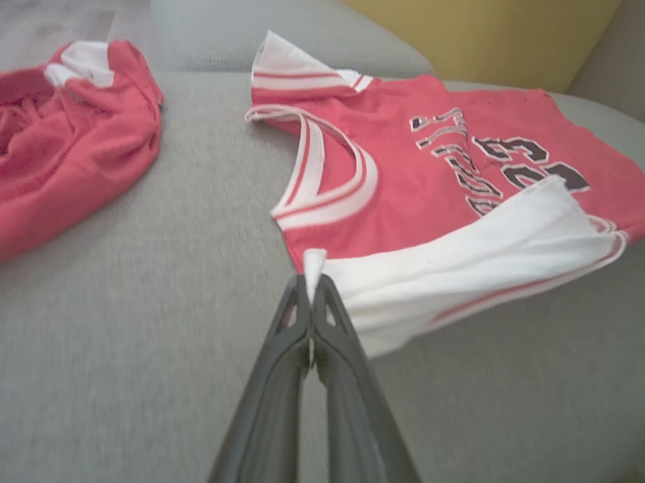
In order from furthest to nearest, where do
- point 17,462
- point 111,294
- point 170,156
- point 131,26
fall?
point 131,26 → point 170,156 → point 111,294 → point 17,462

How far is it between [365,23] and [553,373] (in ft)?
2.748

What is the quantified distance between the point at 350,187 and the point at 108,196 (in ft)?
0.511

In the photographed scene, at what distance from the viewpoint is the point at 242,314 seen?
172 mm

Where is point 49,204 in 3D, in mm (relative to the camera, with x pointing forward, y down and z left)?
(167, -20, 147)

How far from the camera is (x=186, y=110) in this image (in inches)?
11.60

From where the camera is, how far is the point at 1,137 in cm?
20.2

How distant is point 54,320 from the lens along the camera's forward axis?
0.152m

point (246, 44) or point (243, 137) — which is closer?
point (243, 137)

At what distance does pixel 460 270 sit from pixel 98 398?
0.168m

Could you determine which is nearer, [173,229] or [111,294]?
[111,294]

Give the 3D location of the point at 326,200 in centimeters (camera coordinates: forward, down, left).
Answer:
(22.1, -2.8, -0.3)

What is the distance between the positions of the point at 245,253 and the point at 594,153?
0.384m

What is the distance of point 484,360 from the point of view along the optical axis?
0.627 ft

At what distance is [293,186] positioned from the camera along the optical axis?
0.228m

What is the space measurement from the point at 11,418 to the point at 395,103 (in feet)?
1.188

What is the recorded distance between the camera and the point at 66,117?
0.741 feet

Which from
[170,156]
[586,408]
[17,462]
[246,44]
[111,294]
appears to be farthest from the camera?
[246,44]

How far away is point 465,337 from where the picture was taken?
195mm

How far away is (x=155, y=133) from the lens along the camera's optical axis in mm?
251

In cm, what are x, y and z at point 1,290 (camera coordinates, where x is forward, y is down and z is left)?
(15.6, 2.6, 16.4)

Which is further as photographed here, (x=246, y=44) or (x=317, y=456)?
(x=246, y=44)

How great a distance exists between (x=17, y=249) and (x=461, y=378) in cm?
24.7
